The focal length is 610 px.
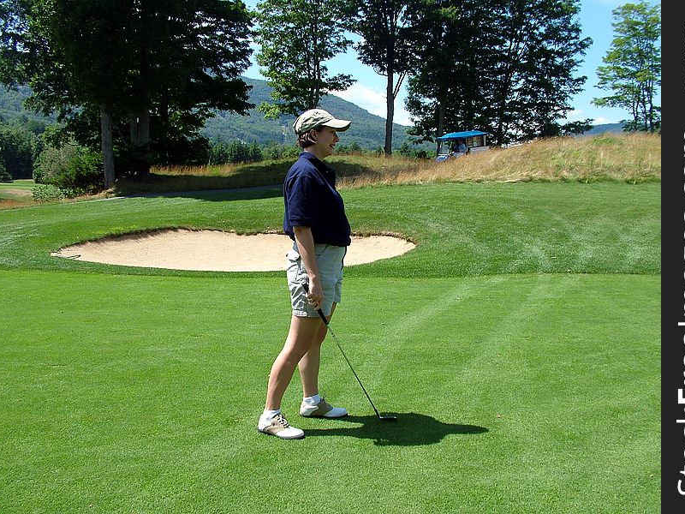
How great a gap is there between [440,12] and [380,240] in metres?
35.5

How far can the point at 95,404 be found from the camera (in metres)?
4.16

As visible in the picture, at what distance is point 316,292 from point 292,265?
281mm

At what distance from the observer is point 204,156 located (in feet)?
146

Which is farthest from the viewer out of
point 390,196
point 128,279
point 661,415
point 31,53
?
point 31,53

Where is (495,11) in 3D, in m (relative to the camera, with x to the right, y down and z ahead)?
(13.00, -20.87, 51.62)

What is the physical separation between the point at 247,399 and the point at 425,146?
55905 mm

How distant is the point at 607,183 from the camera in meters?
23.1

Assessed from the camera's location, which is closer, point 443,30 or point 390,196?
point 390,196

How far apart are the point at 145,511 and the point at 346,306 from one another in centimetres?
528

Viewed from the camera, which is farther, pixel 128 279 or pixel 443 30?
pixel 443 30

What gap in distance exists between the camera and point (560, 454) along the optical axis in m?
3.39

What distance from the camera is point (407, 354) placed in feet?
18.0

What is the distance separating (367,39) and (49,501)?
49.3 m

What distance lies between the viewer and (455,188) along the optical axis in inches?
871

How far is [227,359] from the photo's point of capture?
5268 mm

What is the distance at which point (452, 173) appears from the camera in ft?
83.4

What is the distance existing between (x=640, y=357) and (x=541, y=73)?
5305 centimetres

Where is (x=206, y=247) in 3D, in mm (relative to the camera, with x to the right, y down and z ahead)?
(-3907, -283, 17555)

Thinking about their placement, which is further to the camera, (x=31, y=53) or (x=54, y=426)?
(x=31, y=53)

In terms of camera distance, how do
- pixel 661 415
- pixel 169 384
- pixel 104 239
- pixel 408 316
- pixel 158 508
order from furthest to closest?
pixel 104 239, pixel 408 316, pixel 169 384, pixel 661 415, pixel 158 508

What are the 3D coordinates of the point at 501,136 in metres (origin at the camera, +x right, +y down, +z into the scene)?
(14.26, -10.80, 54.49)

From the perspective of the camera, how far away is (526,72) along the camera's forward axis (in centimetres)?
5313
